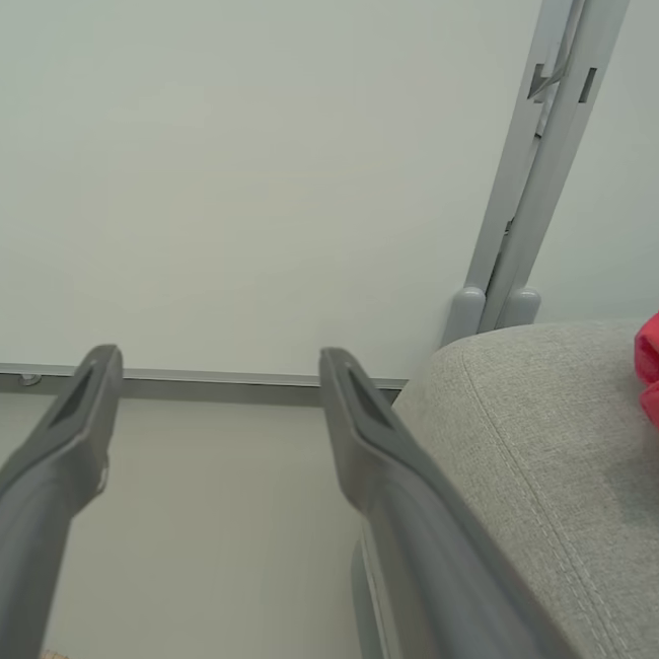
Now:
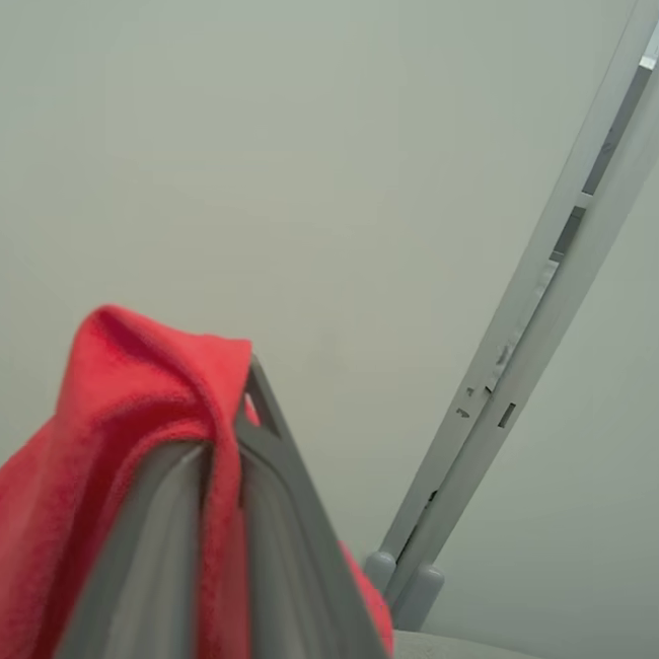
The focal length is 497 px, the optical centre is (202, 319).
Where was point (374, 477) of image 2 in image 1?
[444, 208]
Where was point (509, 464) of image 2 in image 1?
[598, 147]
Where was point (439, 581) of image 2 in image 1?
[535, 301]
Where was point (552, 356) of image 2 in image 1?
out of view
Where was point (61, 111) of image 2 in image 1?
out of view
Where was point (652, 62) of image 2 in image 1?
out of view
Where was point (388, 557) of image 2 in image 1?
[475, 291]
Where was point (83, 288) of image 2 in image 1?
[72, 95]
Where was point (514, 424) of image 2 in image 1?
[597, 94]
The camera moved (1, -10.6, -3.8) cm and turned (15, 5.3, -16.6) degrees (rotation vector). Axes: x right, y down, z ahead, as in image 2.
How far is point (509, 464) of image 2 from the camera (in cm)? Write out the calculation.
Match in image 1: (598, 147)
Lens distortion: too large to triangulate
Depth ≈ 63.5 cm
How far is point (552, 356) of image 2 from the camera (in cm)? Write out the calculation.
Match in image 1: out of view, so can't triangulate
Depth ≈ 59.8 cm
